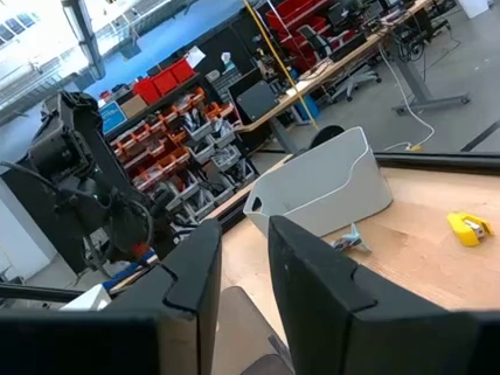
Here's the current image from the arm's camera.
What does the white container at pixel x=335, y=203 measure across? 18.6 cm
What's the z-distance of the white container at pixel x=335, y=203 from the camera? 49.3 cm
